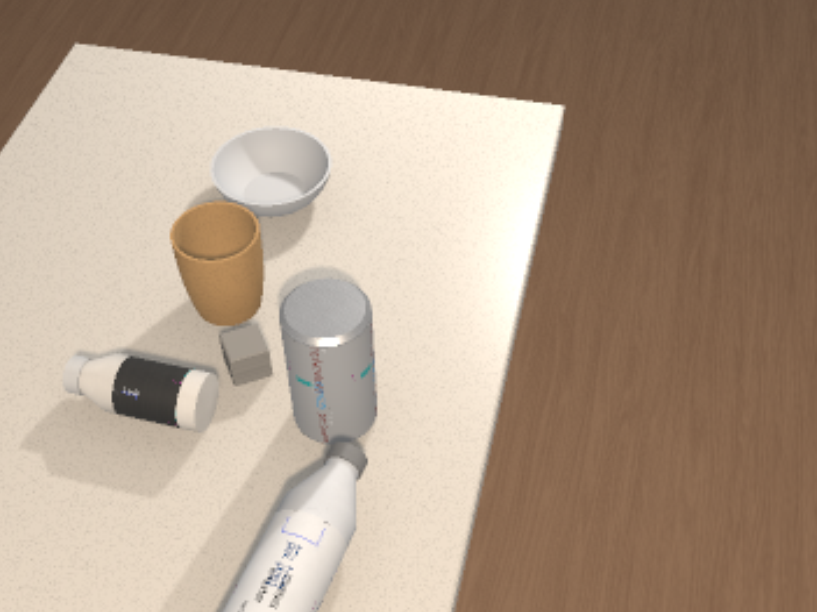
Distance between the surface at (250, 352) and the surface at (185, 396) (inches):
3
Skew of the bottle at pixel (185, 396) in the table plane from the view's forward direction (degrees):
74
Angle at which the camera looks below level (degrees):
47
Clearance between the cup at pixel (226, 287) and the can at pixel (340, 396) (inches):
3
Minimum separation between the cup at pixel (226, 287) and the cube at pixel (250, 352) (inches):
1
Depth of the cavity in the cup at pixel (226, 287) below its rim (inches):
3
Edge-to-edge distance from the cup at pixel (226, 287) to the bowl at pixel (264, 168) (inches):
2
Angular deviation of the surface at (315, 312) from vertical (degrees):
90
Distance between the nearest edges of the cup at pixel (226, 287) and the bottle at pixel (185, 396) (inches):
3
